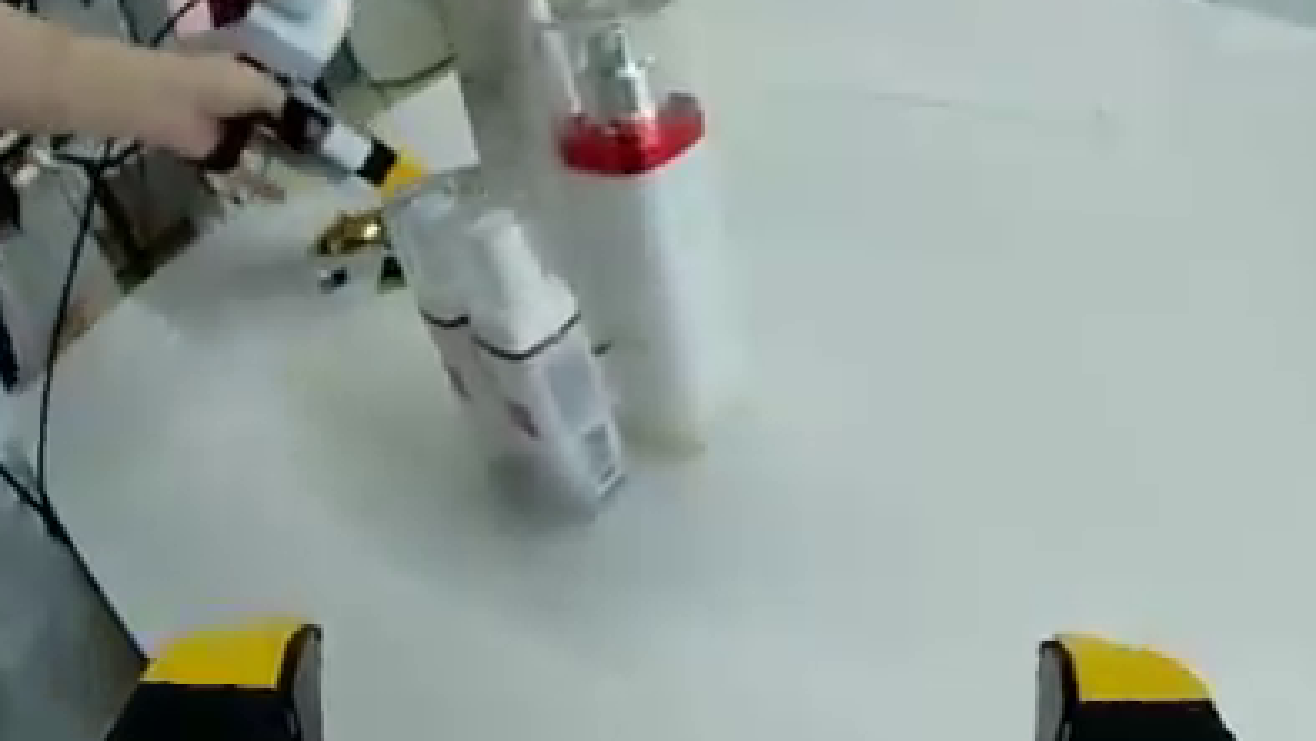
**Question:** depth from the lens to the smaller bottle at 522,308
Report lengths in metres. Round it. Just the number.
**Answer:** 0.20

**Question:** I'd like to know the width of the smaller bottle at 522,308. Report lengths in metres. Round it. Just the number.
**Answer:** 0.03

